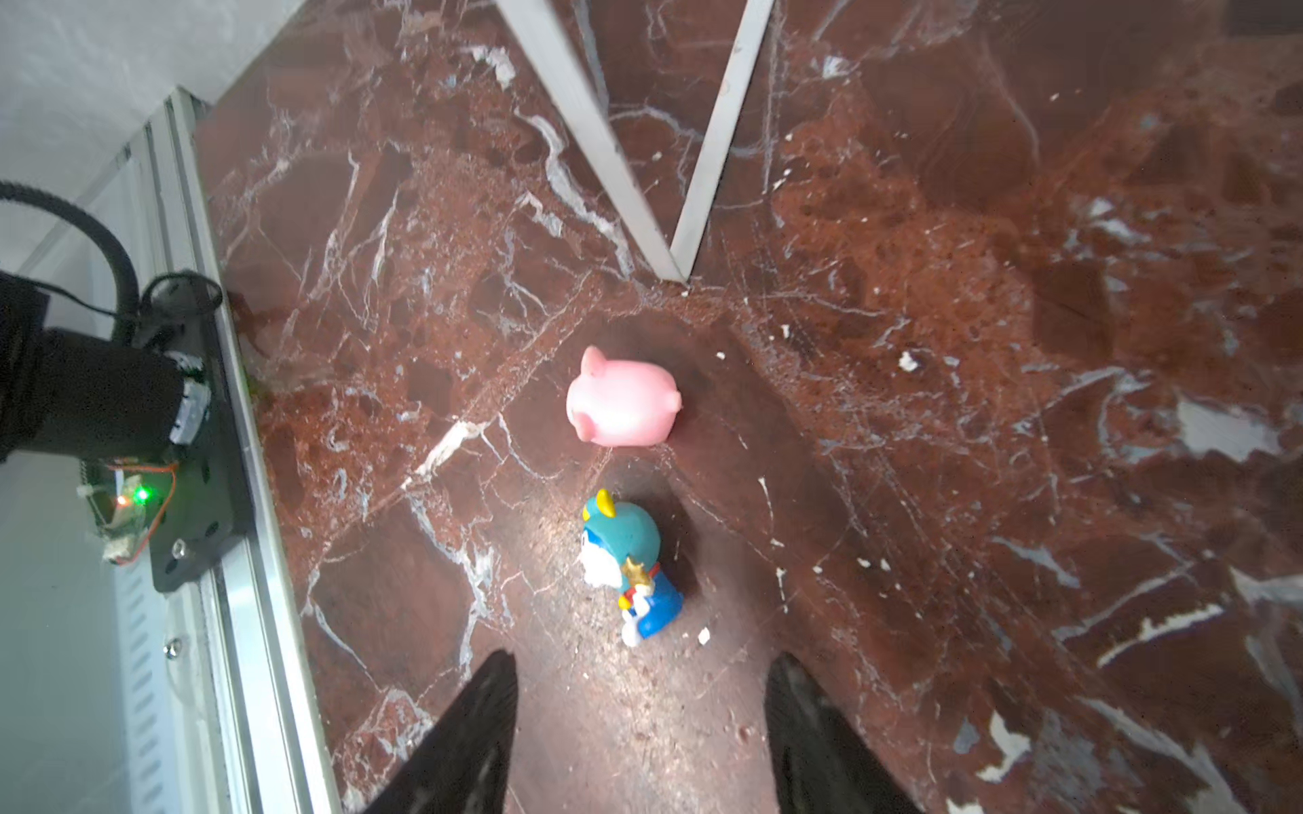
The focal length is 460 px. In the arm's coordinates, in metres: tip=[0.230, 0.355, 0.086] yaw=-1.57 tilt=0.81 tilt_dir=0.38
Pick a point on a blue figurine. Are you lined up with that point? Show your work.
Blue figurine: pixel (632, 564)
Where the gripper would land if lowered vertically: (708, 618)
Offset right in the picture ≈ -0.019 m
Offset up in the picture ≈ 0.019 m
Picture right, in the arm's axes = (cos(yaw), sin(yaw)) = (cos(-1.57), sin(-1.57)) = (0.001, -1.000)
Picture up, in the arm's axes = (-sin(yaw), cos(yaw)) = (1.000, 0.001)
Move = offset right × picture right + offset up × picture up = -0.019 × (0.001, -1.000) + 0.019 × (1.000, 0.001) = (0.019, 0.019) m
New position = tip + move = (0.230, 0.355) + (0.019, 0.019) = (0.249, 0.374) m
Length of the move = √(0.019² + 0.019²) = 0.027 m
Lined up (within 0.02 m)? 0.027 ≥ 0.02, so no
